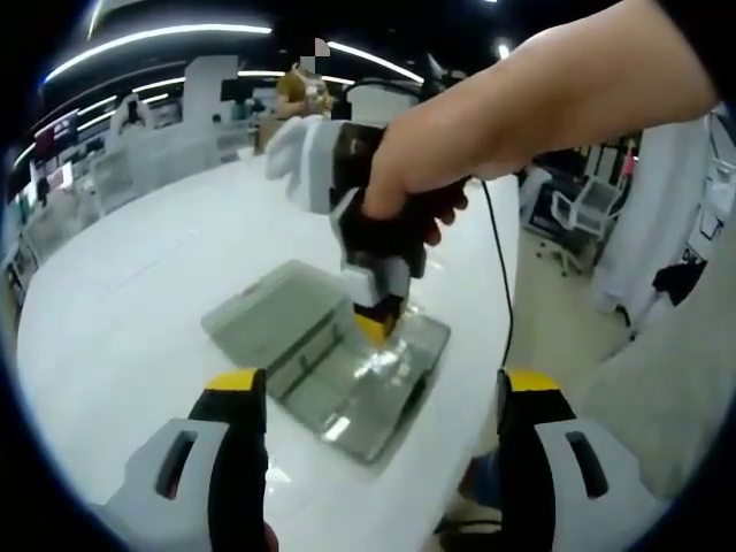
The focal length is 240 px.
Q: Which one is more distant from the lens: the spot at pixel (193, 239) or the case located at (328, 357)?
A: The spot at pixel (193, 239).
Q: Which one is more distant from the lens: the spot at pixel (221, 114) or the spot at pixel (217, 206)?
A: The spot at pixel (221, 114).
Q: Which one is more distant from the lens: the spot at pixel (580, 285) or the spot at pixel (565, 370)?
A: The spot at pixel (580, 285).
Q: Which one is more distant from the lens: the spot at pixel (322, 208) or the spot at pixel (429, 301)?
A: The spot at pixel (429, 301).
